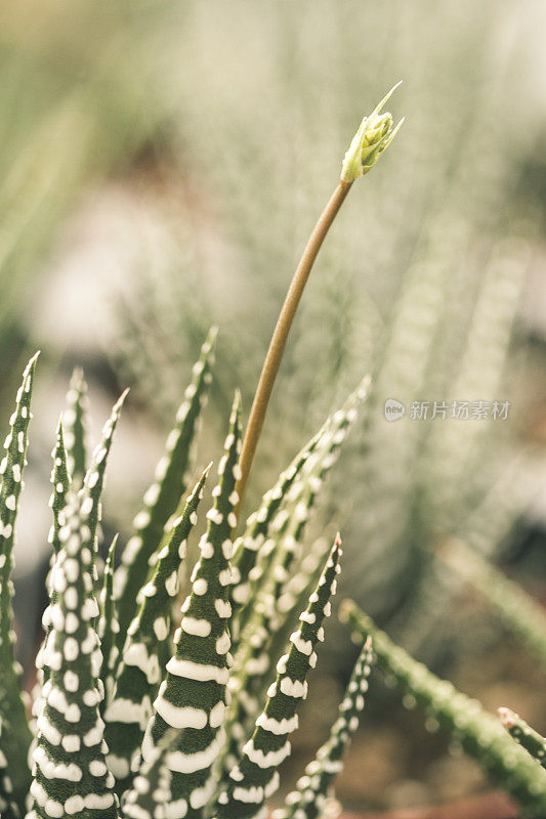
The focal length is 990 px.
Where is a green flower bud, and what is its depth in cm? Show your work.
Location: (369, 142)
Edge pixels: (345, 181), (399, 83)
Size in pixels = √((399 - 345)² + (181 - 83)²) = 112 px
True size ≈ 1.4 cm
Distance from the camera = focal length × true size / size in pixels = 990 × 1.4 / 112 = 12.4 cm
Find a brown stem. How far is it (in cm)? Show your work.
Location: (282, 335)
Edge pixels: (236, 510), (340, 181)
Size in pixels = √((340 - 236)² + (510 - 181)²) = 345 px
True size ≈ 4.5 cm
Distance from the camera = focal length × true size / size in pixels = 990 × 4.5 / 345 = 12.9 cm
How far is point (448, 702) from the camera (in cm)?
15.3
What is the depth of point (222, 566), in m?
0.126
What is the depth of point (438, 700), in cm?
15.2
